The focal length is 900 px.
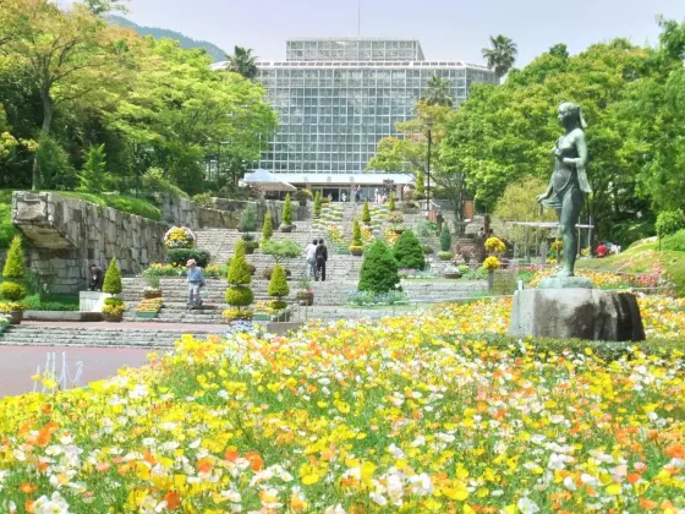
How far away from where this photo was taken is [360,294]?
26262mm

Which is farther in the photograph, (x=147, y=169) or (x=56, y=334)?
(x=147, y=169)

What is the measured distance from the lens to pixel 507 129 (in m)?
41.2

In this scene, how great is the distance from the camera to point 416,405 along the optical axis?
252 inches

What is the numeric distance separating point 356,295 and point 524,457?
70.1ft

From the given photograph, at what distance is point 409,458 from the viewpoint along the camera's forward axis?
5045 mm

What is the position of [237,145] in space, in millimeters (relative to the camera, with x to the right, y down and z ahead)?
(-6318, -6759, 53897)

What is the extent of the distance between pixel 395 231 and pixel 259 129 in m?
14.3

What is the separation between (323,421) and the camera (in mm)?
5542

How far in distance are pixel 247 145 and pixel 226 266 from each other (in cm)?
2461

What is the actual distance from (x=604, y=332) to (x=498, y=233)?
3443 centimetres

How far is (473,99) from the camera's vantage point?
50.1 metres

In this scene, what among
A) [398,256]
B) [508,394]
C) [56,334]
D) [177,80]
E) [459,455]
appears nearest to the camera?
[459,455]

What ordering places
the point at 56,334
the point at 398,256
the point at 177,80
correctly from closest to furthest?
1. the point at 56,334
2. the point at 398,256
3. the point at 177,80

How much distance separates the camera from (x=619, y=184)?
135ft

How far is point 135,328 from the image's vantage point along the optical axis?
21034 millimetres

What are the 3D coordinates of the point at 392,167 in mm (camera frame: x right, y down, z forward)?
(3084, -5608, 55962)

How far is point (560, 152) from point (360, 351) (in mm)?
5059

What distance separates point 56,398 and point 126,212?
28027 mm

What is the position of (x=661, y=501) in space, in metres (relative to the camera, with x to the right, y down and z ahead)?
(1.49, 1.14, 4.23)

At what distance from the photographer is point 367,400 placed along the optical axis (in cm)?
723

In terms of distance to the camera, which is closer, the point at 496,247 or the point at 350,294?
the point at 350,294

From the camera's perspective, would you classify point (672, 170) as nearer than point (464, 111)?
Yes
